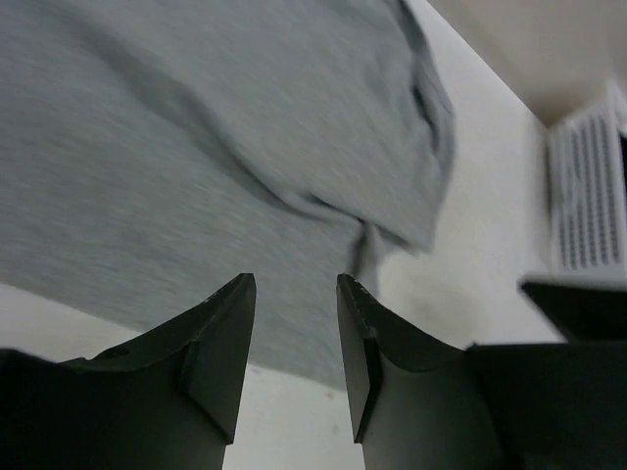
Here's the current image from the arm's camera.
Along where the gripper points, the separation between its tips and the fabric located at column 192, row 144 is 137 mm.
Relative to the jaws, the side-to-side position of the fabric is 74 mm to the left.
